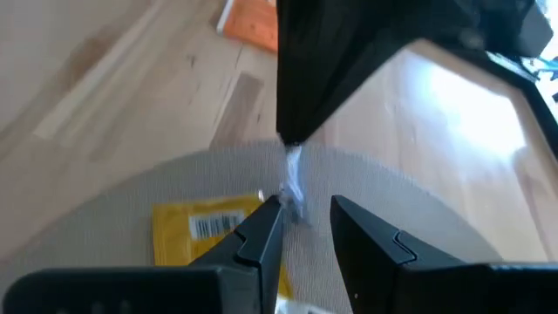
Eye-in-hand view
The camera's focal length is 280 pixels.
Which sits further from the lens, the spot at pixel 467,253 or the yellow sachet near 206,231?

spot at pixel 467,253

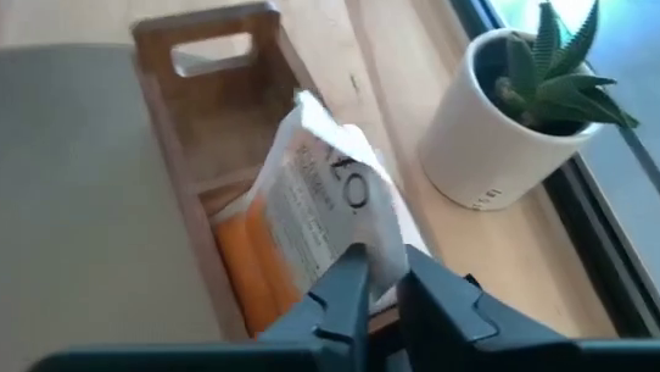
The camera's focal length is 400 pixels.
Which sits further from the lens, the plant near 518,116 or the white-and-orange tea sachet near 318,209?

plant

